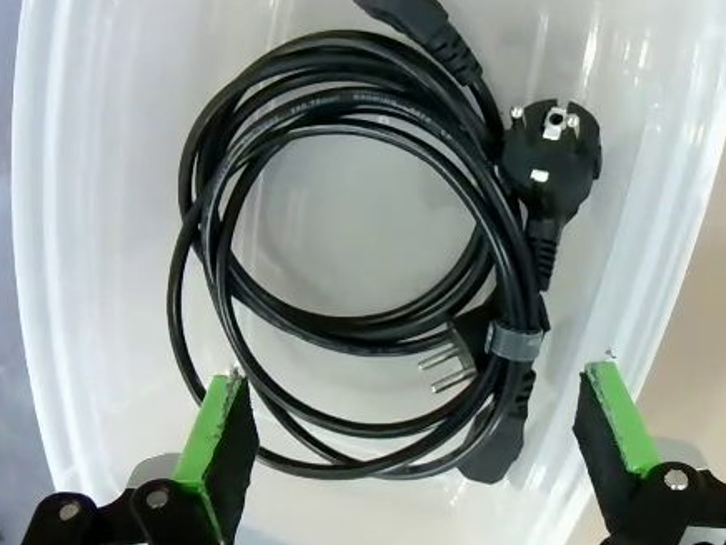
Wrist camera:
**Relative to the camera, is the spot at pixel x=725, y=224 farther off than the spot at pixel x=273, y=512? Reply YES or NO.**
NO

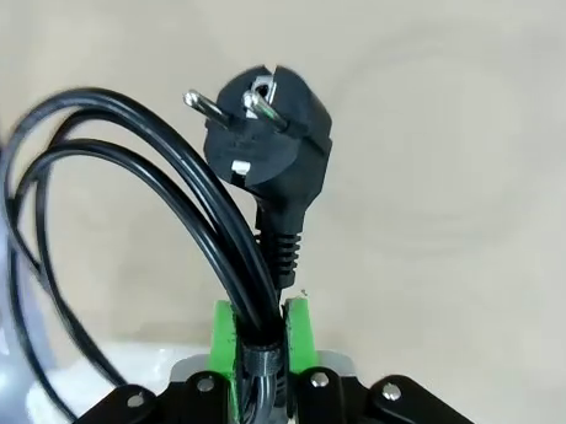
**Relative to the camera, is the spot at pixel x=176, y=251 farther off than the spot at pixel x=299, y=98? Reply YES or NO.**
YES

